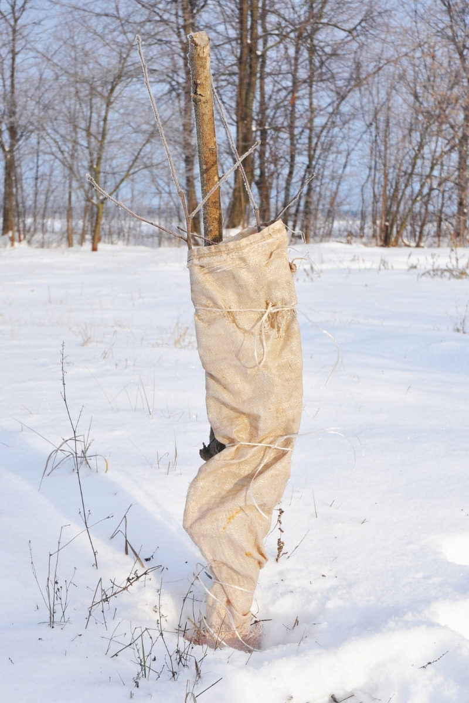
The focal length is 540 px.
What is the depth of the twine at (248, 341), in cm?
126.4
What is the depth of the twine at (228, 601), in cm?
143.3
